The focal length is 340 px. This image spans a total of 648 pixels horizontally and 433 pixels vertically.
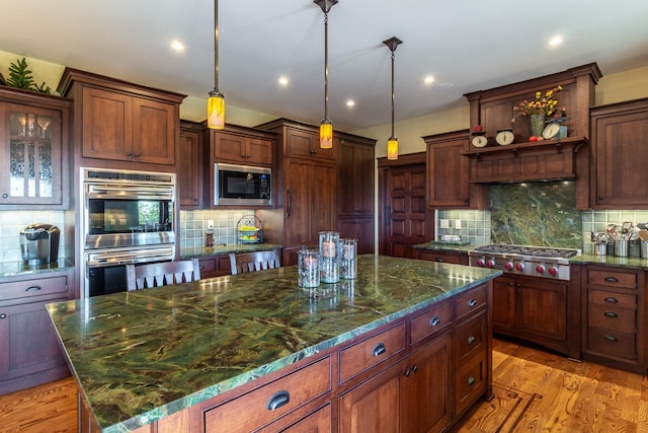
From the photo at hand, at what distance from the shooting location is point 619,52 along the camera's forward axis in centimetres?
300

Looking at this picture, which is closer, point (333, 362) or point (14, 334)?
point (333, 362)

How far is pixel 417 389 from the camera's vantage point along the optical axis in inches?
66.4

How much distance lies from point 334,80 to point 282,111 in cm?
134

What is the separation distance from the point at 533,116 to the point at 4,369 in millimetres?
5152

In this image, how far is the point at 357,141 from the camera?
533 centimetres

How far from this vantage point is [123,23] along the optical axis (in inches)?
98.6

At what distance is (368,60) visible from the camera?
3170mm

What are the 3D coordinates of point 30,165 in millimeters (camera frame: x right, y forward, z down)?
(-2505, 2883, -433)

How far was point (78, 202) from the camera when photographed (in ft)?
9.36

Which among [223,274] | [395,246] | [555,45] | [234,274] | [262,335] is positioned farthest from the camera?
[395,246]

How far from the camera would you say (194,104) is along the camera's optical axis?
4.23 meters

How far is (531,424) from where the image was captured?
219 centimetres

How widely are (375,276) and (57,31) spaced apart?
3.04 metres

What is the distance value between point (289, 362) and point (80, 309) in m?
1.11

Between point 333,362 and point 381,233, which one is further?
point 381,233

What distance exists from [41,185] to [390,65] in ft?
11.0

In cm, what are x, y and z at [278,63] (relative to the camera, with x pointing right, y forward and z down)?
(-43, 323, -146)

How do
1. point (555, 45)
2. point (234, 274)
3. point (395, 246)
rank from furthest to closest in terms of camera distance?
point (395, 246), point (555, 45), point (234, 274)

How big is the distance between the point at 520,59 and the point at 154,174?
363 cm

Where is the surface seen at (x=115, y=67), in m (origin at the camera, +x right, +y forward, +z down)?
(-2.02, 3.28, -1.45)

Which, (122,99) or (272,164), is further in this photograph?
(272,164)

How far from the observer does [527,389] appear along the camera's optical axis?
2609 millimetres
